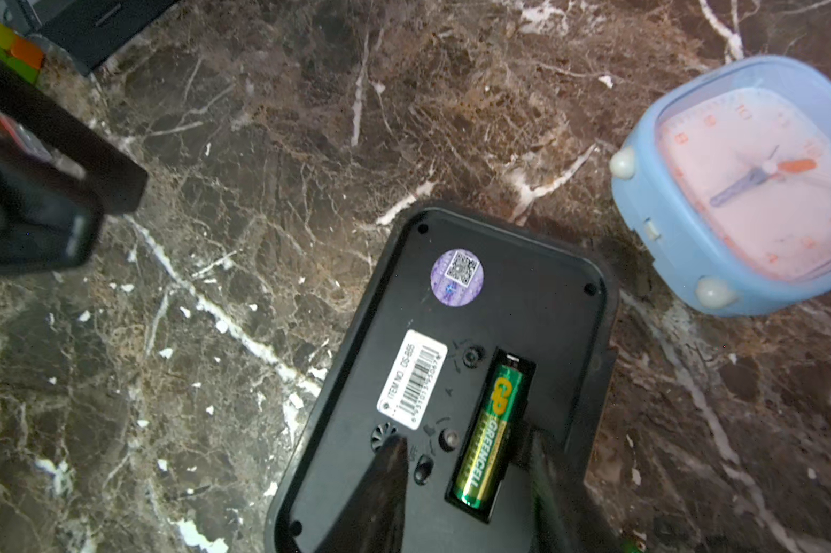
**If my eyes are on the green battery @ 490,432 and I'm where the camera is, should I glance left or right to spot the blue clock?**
right

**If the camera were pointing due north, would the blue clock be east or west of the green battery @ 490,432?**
east

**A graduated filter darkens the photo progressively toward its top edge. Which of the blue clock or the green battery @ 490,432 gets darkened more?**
the blue clock

